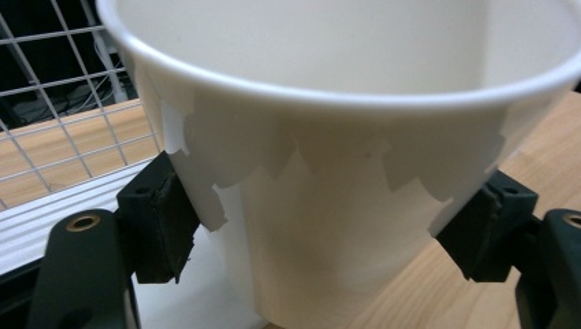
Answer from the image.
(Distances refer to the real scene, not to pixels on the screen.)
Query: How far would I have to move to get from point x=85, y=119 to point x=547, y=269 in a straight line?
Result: 35.1 centimeters
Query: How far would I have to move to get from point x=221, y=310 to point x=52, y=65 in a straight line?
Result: 221.0 centimeters
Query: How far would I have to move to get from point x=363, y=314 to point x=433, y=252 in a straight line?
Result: 6.3 centimeters
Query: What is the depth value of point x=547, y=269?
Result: 6.1 centimeters
